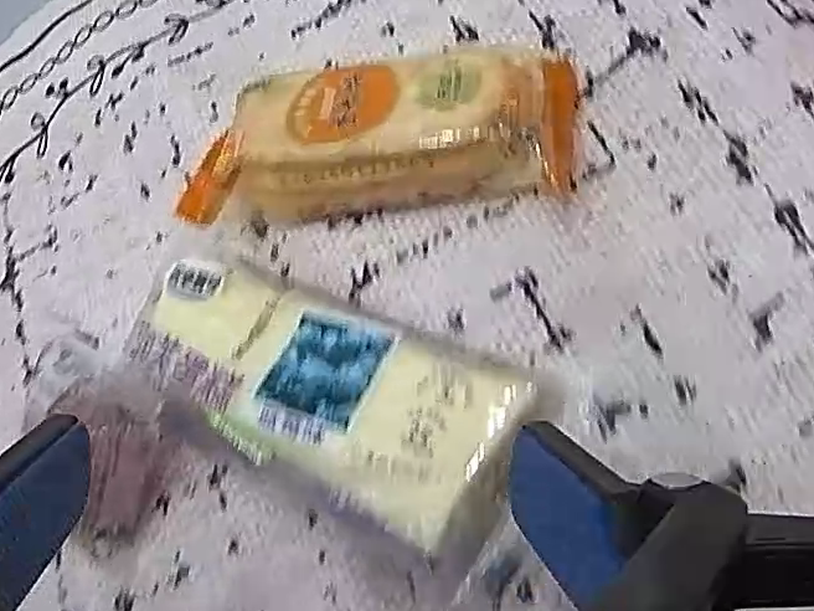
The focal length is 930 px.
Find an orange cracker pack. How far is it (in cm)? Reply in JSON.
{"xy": [393, 132], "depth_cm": 21.8}
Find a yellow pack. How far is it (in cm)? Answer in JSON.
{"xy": [344, 386], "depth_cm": 19.5}
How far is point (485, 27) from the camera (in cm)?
25.7
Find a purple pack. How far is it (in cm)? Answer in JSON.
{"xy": [120, 448], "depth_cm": 22.3}
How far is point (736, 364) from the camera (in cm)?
17.1
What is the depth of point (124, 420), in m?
0.224
